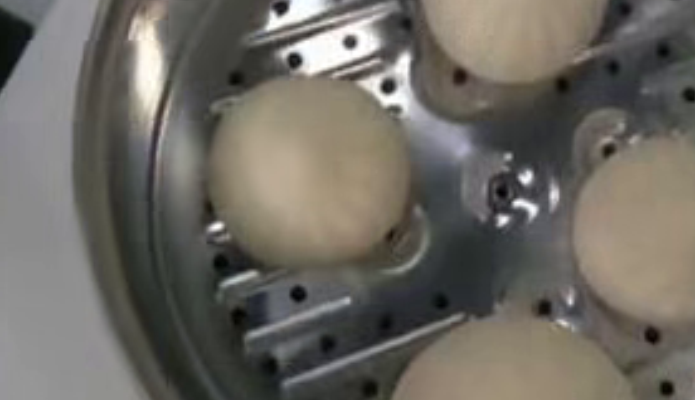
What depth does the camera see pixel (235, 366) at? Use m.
Approximately 0.337 m.
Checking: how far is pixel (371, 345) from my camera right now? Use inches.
Approximately 13.5 in.
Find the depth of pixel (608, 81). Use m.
Approximately 0.348 m.
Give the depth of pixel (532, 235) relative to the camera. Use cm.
Approximately 34.2 cm.
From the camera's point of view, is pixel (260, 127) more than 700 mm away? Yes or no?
No.
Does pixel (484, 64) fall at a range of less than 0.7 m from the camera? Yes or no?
Yes.
